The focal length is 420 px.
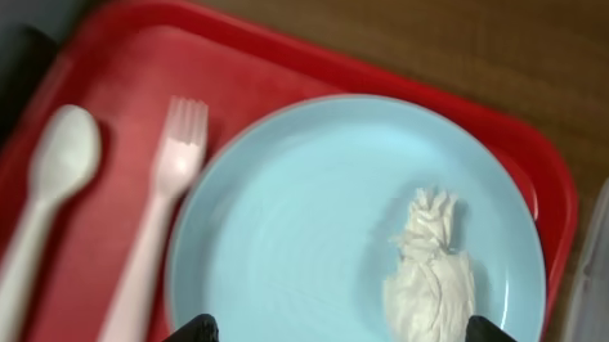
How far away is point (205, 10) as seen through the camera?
255mm

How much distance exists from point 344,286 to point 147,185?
4.88 inches

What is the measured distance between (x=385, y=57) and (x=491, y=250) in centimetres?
12.9

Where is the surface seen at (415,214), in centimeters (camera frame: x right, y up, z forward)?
(5.9, -2.3, 21.8)

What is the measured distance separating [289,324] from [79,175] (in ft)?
0.47

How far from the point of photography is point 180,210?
23.8 centimetres

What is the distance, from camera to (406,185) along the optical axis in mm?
225

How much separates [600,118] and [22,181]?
0.33 m

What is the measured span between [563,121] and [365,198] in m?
0.12

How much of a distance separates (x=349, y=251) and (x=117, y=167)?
14.1 centimetres

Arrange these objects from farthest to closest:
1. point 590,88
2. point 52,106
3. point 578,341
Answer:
point 52,106, point 590,88, point 578,341

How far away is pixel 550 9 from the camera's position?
0.25 meters

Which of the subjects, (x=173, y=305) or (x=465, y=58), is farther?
(x=465, y=58)

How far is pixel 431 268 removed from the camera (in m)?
0.20

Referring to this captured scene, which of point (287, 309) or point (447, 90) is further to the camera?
point (447, 90)

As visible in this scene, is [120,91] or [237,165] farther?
[120,91]

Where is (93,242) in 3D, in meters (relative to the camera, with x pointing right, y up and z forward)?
(-0.116, -0.040, 0.240)

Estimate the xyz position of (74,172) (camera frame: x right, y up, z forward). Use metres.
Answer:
(-0.128, -0.001, 0.244)

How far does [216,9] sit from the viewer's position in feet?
0.90

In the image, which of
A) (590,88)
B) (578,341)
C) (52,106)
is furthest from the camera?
(52,106)

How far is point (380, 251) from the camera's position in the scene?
0.22 metres

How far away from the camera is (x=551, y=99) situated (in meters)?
0.23

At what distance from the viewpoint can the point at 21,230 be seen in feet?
0.78
